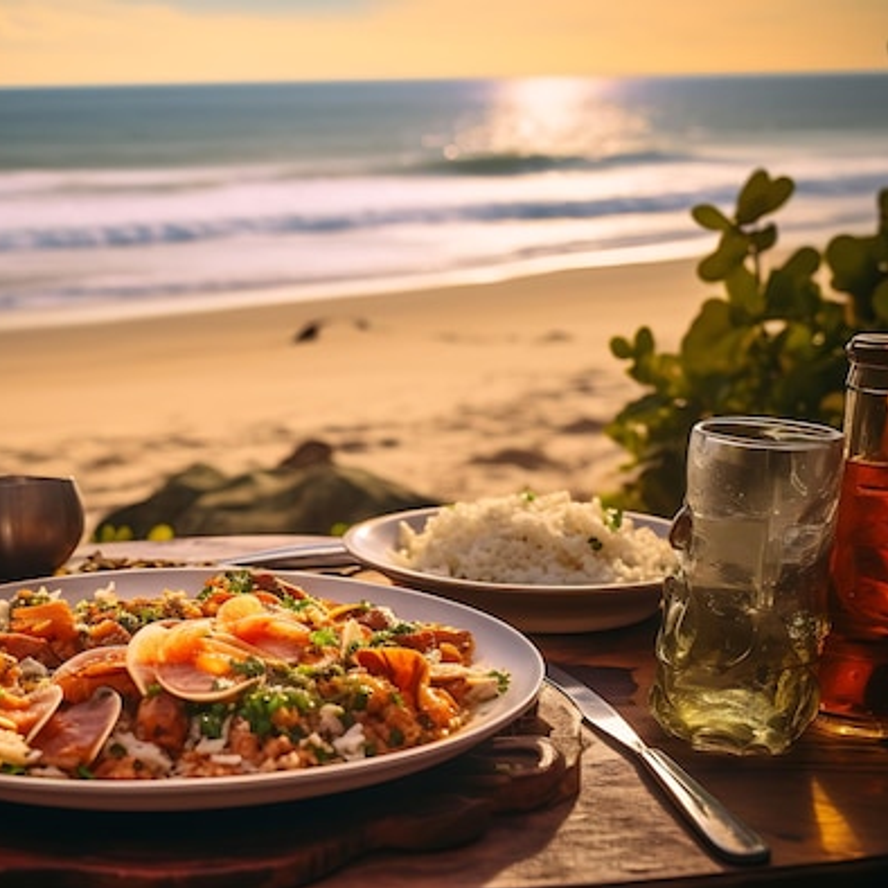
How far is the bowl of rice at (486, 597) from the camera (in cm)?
84.0
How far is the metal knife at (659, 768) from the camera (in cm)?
57.2
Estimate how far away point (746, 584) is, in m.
0.61
